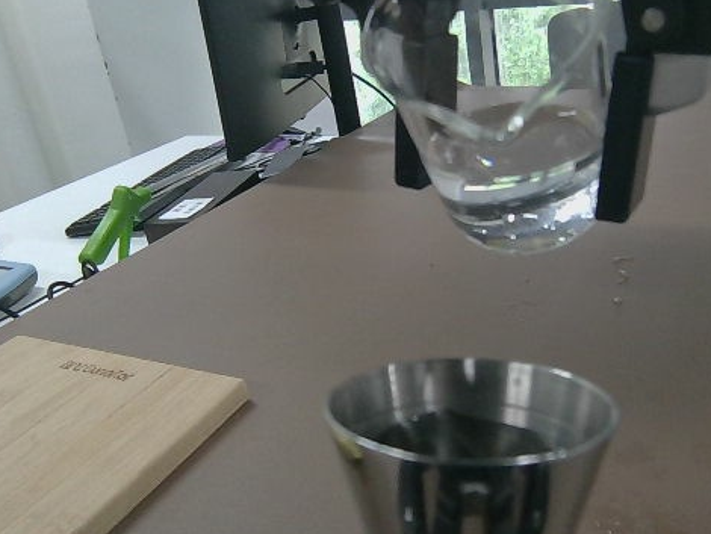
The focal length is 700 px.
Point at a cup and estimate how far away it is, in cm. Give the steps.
Position in the image: (502, 117)
Edges: (383, 84), (608, 92)
Size in pixels = sqrt((608 - 383)^2 + (92 - 84)^2) = 225 px
Physical size: about 5.0 cm
Depth = focal length * physical size / size in pixels = 700 * 5.0 / 225 = 15.6 cm
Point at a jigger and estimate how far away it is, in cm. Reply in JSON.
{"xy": [442, 422], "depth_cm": 12.9}
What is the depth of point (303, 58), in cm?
117.3
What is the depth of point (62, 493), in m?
0.396
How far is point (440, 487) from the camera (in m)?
0.100
